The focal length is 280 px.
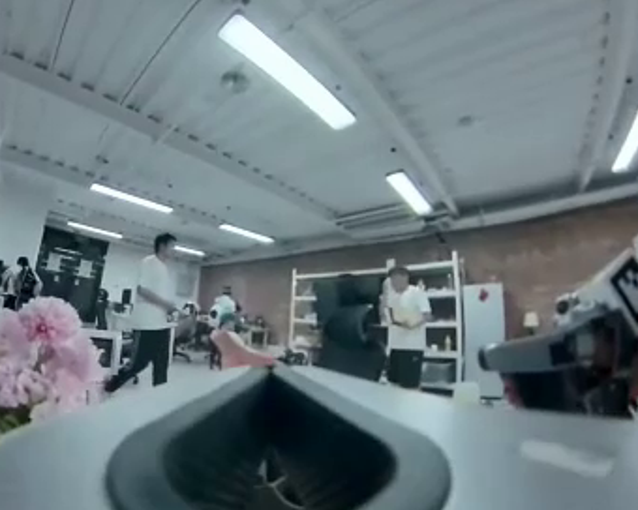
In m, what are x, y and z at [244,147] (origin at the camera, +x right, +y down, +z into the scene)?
(-0.821, -1.238, 2.997)

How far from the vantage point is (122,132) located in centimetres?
245.9

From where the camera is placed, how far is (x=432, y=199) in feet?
14.186

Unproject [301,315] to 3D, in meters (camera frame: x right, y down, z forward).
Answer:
(-0.327, 1.197, 5.516)

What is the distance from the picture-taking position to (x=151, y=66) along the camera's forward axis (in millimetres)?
1711

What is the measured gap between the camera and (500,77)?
198.6 cm

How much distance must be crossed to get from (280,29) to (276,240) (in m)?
4.688

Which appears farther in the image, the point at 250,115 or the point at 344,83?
the point at 250,115

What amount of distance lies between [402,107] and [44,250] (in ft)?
18.874

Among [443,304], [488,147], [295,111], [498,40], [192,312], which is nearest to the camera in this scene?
[498,40]

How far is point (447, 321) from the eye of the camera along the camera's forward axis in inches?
156.32

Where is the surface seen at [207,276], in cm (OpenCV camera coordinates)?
(-275.2, 57.7, 667.9)

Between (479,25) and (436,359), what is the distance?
13.050 ft

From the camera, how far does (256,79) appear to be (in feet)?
6.616

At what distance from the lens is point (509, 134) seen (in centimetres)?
273.0

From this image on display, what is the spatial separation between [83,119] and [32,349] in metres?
3.356

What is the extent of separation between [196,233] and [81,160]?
272.4 cm

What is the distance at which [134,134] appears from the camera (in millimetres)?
2293

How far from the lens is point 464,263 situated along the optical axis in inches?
176.02

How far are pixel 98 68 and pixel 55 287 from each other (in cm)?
404.2

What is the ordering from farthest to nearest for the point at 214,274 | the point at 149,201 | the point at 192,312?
1. the point at 214,274
2. the point at 192,312
3. the point at 149,201

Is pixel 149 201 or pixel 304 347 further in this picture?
pixel 304 347
